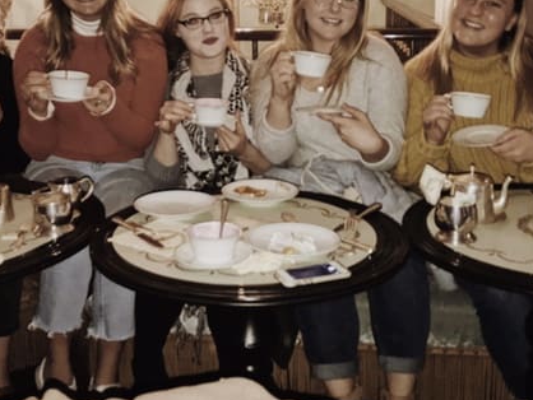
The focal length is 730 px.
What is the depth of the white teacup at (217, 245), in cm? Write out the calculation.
Edge pixels: (188, 238), (240, 238)
Real span ≈ 11.4 cm
Span in pixels = 240 - 188 = 52 px
Distance from the camera = focal length · real span / span in pixels = 730 · 11.4 / 52 = 160.0 cm
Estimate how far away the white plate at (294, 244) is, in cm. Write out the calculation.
Edge pixels: (248, 233), (339, 246)
Real span ≈ 22.1 cm
Span in pixels = √((339 - 248)² + (246 - 233)²) = 92 px
Distance from the camera = focal length · real span / span in pixels = 730 · 22.1 / 92 = 175.4 cm
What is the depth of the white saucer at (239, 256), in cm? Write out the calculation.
Edge pixels: (173, 257), (249, 255)
Real span ≈ 17.3 cm
Span in pixels = √((249 - 173)² + (257 - 255)²) = 76 px
Distance from the camera = focal length · real span / span in pixels = 730 · 17.3 / 76 = 166.2 cm
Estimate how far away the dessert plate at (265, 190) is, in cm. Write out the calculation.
Edge pixels: (222, 192), (299, 192)
Real span ≈ 22.1 cm
Span in pixels = 299 - 222 = 77 px
Distance from the camera = focal length · real span / span in pixels = 730 · 22.1 / 77 = 209.5 cm
